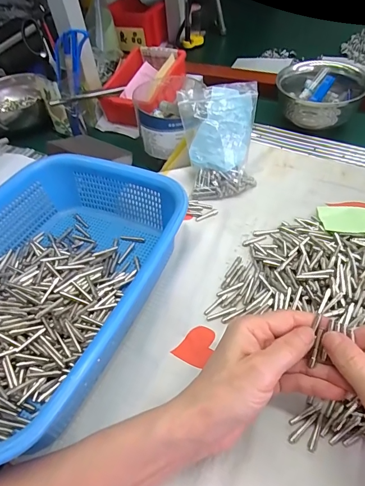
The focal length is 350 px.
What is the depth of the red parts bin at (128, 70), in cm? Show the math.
Opposite edges: (180, 50), (111, 122)
True size ≈ 16.7 cm
Size in the image = √((180 - 111)² + (122 - 50)²) = 100 px
Depth = focal length × true size / size in the image = 350 × 16.7 / 100 = 58.5 cm
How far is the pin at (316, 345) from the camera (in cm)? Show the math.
Opposite edges: (322, 328), (311, 368)
True size ≈ 2.9 cm
Size in the image = √((322 - 311)² + (368 - 328)²) = 41 px
Depth = focal length × true size / size in the image = 350 × 2.9 / 41 = 24.8 cm
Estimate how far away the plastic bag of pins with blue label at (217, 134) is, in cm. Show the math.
Opposite edges: (217, 85), (217, 199)
True size ≈ 13.8 cm
Size in the image = 199 - 85 = 114 px
Depth = focal length × true size / size in the image = 350 × 13.8 / 114 = 42.4 cm
